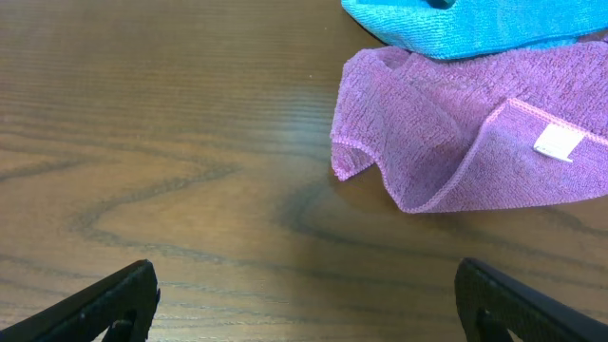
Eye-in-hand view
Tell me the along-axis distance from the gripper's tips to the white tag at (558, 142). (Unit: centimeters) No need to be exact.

Roughly 13 cm

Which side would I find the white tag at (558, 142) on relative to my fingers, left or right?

Right

